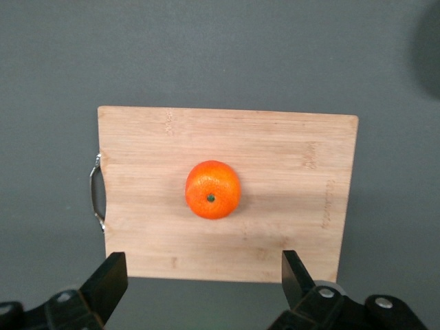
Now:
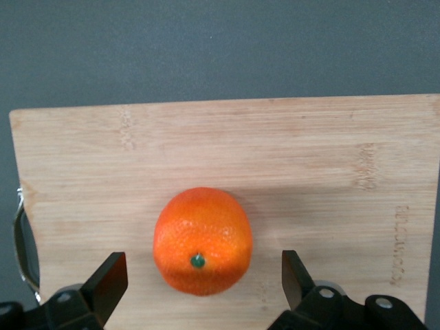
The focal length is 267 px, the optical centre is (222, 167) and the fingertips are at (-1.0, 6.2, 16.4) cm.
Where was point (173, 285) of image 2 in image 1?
[195, 212]
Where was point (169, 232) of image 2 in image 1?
[196, 182]
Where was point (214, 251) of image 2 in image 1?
[219, 193]
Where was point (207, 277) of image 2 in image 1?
[215, 207]
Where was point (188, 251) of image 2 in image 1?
[206, 192]
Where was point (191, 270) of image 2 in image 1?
[206, 203]
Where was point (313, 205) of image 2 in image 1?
[278, 176]
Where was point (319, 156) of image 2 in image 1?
[283, 147]
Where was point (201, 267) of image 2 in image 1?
[212, 201]
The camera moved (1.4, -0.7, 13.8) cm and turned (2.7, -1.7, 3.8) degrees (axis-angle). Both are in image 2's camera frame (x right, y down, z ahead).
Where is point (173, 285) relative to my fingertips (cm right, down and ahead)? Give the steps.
Match in image 1: (195, 212)
Lens distortion: small
Without the rotation = (195, 212) rotated by (-2.7, 1.7, -3.8) degrees = (206, 226)
Parallax in y = 226 - 285 = -59 px
Pixels from centre = 226 - 167 = 59 px
Depth = (focal length · move down - pixels from centre · move ahead) / parallax = (267 · (-0.7) - 59 · 13.8) / (-59) = (-186.9 - 814.2) / (-59) = -1001.1 / (-59) = 17.0 cm
Right of the camera = (x - centre x) · depth / focal length = (173 - 222) · 17.0 / 267 = -3.1 cm
Down from the camera = (y - centre y) · depth / focal length = (285 - 167) · 17.0 / 267 = 7.5 cm
Offset = (right, down, depth) - fingertips = (-3.1, 7.5, 17.0) - (-1.0, 6.2, 16.4) = (-2.1, 1.3, 0.6) cm
Would closing now pinch that exact spot? maybe
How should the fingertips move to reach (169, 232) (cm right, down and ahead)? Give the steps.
Match in image 1: (196, 182)
Lens distortion: small
Without the rotation = (196, 182) rotated by (-2.7, 1.7, -3.8) degrees = (205, 196)
Parallax in x = 205 - 169 = 36 px
Pixels from centre = 205 - 222 = -17 px
Depth = (focal length · move right - pixels from centre · move ahead) / parallax = (267 · 1.4 - (-17) · 13.8) / 36 = (373.8 - (-234.6)) / 36 = 608.4 / 36 = 16.9 cm
Right of the camera = (x - centre x) · depth / focal length = (169 - 222) · 16.9 / 267 = -3.4 cm
Down from the camera = (y - centre y) · depth / focal length = (232 - 167) · 16.9 / 267 = 4.1 cm
Offset = (right, down, depth) - fingertips = (-3.4, 4.1, 16.9) - (-1.0, 6.2, 16.4) = (-2.4, -2.1, 0.5) cm
Would closing now pinch that exact spot? no
